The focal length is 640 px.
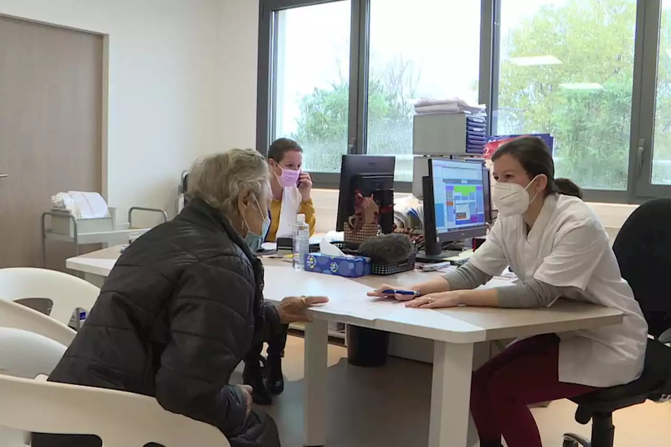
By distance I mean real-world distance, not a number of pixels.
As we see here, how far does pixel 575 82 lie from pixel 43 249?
135 inches

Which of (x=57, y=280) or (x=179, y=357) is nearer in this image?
(x=179, y=357)

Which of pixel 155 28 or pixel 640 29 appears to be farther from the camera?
pixel 155 28

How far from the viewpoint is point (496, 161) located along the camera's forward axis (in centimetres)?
198

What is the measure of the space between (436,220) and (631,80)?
71.7 inches

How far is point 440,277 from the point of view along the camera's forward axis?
2047 millimetres

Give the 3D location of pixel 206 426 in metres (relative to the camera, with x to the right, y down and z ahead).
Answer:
(-0.26, 0.41, 1.27)

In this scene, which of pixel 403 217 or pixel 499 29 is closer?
pixel 403 217

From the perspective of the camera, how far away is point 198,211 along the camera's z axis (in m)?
1.51

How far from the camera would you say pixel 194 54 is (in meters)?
4.99

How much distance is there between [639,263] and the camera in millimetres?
2191

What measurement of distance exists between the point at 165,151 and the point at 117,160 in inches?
16.9

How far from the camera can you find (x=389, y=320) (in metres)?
1.64

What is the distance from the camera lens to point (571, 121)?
147 inches

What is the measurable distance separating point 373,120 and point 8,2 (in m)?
2.43

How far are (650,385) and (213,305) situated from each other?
1290mm

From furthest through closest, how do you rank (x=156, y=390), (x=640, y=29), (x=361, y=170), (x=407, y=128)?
(x=407, y=128), (x=640, y=29), (x=361, y=170), (x=156, y=390)

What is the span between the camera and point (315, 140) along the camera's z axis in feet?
16.1

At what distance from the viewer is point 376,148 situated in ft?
15.0

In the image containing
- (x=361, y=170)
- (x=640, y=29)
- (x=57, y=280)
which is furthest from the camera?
(x=640, y=29)

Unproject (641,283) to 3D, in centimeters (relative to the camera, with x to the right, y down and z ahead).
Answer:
(105, 20, 218)

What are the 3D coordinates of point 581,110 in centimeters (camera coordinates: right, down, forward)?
(143, -66, 371)

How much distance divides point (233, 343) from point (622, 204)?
2.85 m
